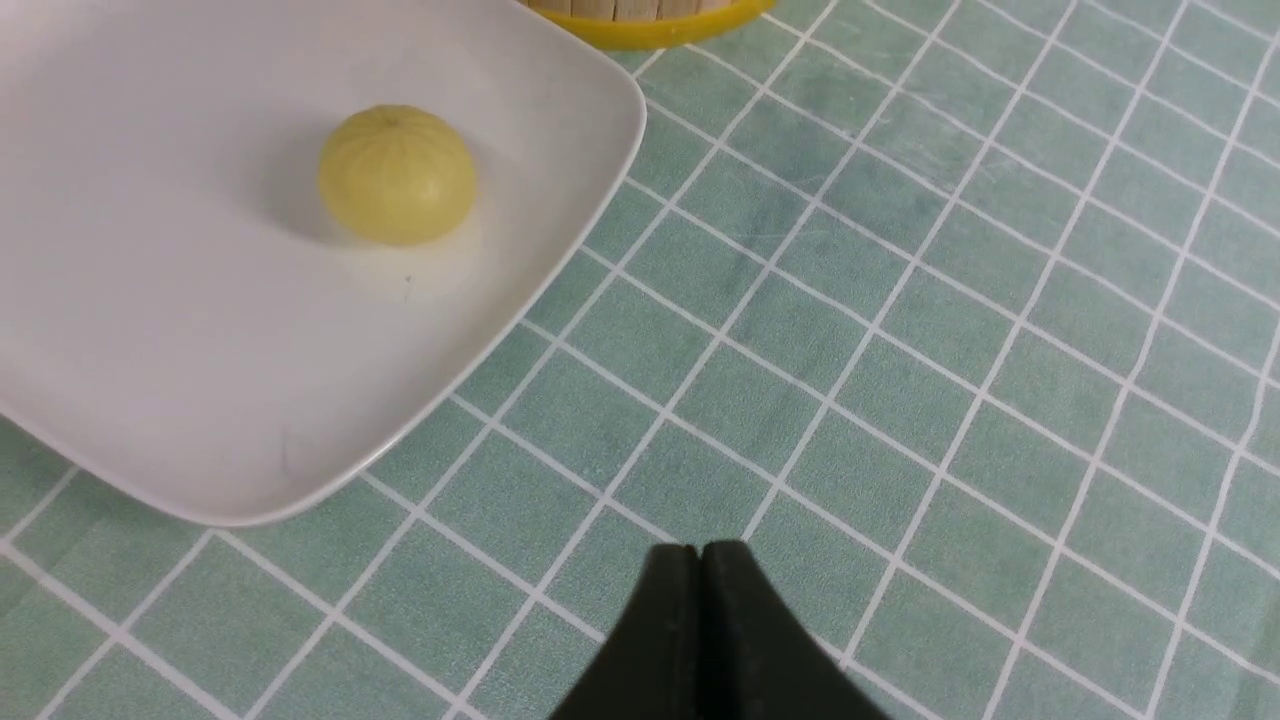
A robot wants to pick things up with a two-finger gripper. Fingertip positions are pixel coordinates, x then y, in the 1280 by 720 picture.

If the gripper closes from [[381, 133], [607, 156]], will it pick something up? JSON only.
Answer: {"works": false, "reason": "slips"}

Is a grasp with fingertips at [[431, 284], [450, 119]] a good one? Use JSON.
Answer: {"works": true}

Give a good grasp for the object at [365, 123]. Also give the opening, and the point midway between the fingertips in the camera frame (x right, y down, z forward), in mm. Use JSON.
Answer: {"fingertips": [[297, 215], [503, 176]], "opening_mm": 75, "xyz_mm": [-95, -67, 337]}

